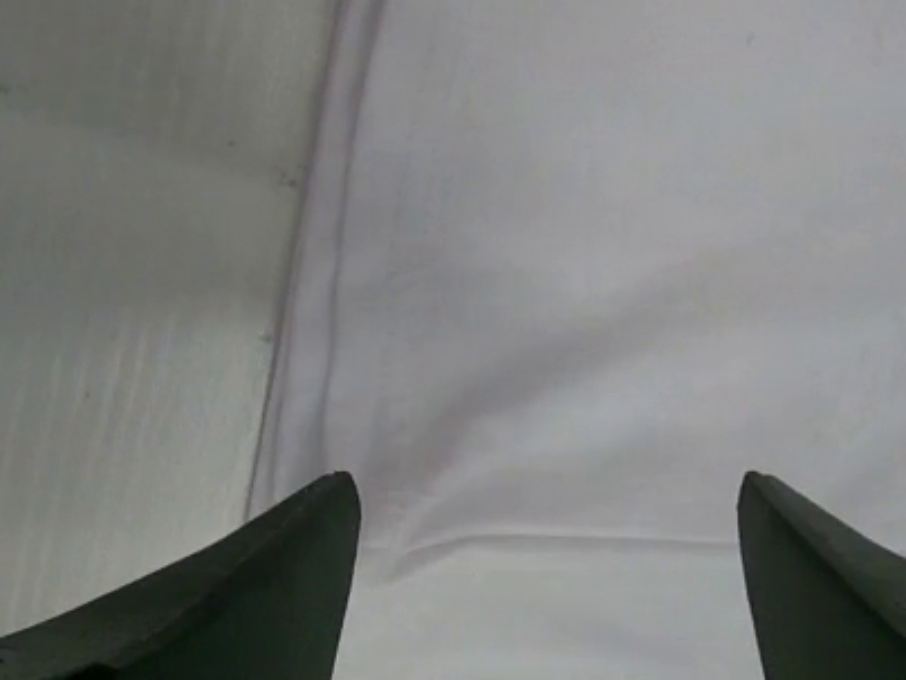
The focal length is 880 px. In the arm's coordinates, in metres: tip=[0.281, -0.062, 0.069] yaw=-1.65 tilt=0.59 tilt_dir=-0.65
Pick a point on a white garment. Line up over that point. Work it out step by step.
White garment: pixel (700, 187)
Spot straight below the gripper: (456, 369)
Error right in the image ~ 0.059 m
Error up in the image ~ 0.038 m
Image right, in the arm's axes = (cos(yaw), sin(yaw)) = (cos(-1.65), sin(-1.65)) = (-0.079, -0.997)
Image up, in the arm's axes = (-sin(yaw), cos(yaw)) = (0.997, -0.079)
Move = error right * image right + error up * image up = 0.059 * (-0.079, -0.997) + 0.038 * (0.997, -0.079) = (0.033, -0.062) m
Target = tip + move = (0.281, -0.062) + (0.033, -0.062) = (0.314, -0.124) m
Distance to move = sqrt(0.033**2 + (-0.062)**2) = 0.070 m
Lined up to begin with (within 0.02 m)? 0.070 >= 0.02, so no
